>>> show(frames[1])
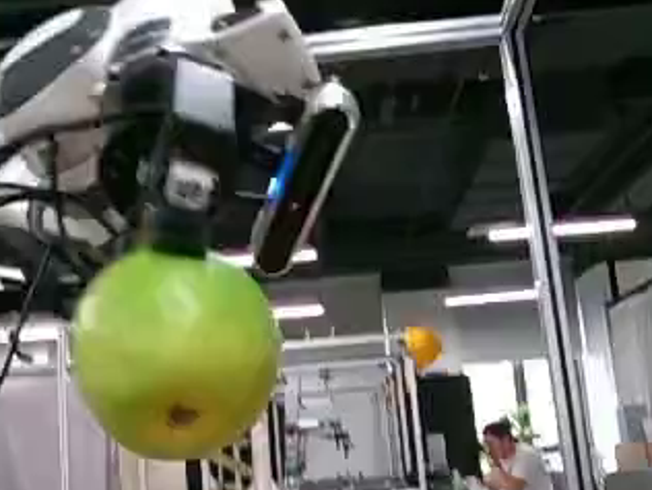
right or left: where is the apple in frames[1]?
left

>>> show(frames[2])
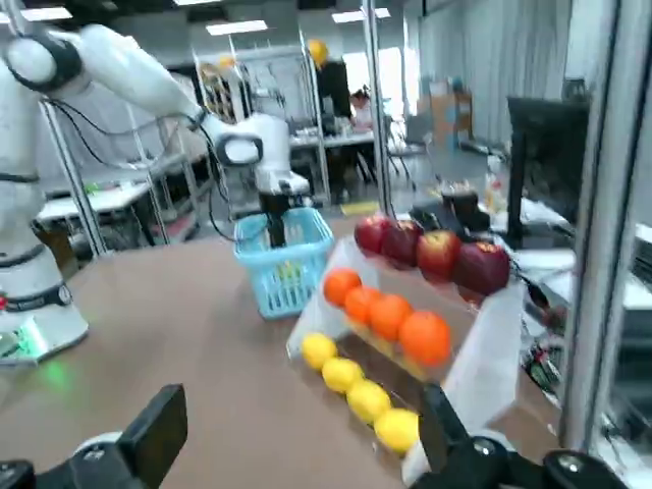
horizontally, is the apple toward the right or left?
right

